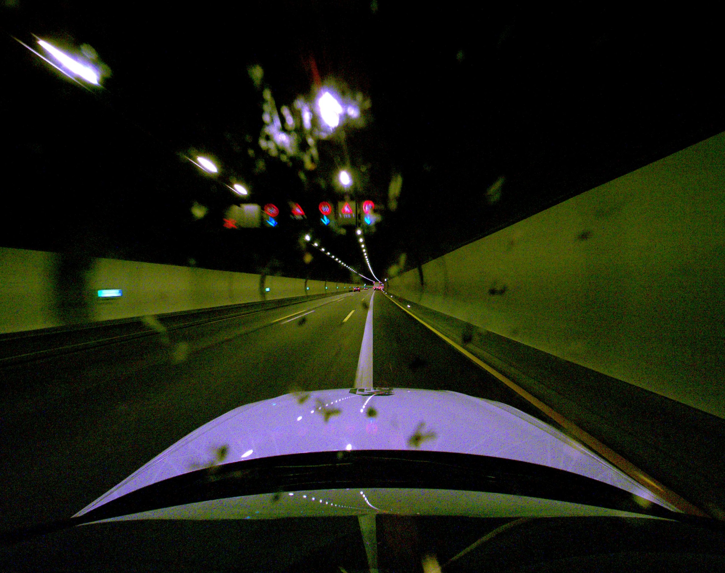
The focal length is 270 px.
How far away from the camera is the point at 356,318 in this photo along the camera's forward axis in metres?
13.4

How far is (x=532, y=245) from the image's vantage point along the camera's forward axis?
645cm

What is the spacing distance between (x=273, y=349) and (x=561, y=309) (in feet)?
21.3

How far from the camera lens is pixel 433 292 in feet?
56.2

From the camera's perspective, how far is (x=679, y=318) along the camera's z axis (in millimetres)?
3354

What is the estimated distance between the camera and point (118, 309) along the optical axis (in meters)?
13.7

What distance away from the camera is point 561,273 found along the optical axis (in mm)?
5541

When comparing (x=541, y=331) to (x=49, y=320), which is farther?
(x=49, y=320)

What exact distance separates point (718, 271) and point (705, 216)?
64 centimetres

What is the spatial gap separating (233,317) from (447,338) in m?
11.6

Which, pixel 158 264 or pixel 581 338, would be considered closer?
pixel 581 338

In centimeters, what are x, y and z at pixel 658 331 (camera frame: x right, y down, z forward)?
(384, 60, 358)

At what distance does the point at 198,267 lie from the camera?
64.9 feet

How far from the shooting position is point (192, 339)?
28.0 ft

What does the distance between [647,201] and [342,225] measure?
47.8 feet

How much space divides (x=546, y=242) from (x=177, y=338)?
10815mm

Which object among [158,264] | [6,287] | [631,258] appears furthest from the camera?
[158,264]

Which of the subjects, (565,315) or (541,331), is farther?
(541,331)

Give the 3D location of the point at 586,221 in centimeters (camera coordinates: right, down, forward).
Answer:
(386, -110, 479)

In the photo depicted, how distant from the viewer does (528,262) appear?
6695 millimetres

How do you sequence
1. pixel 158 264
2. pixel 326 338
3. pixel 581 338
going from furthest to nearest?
pixel 158 264
pixel 326 338
pixel 581 338

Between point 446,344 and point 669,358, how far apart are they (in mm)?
4083

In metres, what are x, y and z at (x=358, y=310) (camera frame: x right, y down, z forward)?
(-0.63, 1.65, 18.03)
